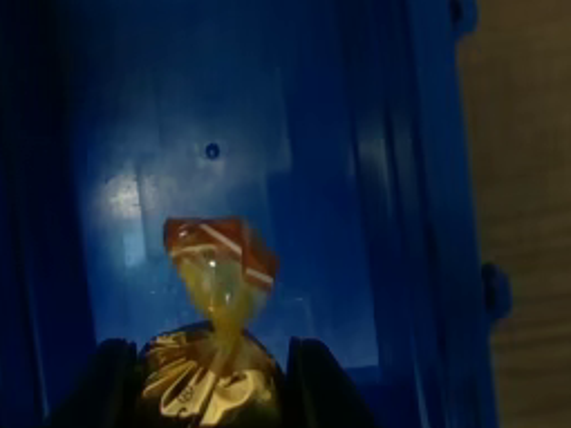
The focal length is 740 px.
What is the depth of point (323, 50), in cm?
20.7
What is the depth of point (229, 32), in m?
0.21
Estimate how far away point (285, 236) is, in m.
0.21
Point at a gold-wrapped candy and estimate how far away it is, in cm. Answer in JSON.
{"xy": [209, 404], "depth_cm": 8.5}
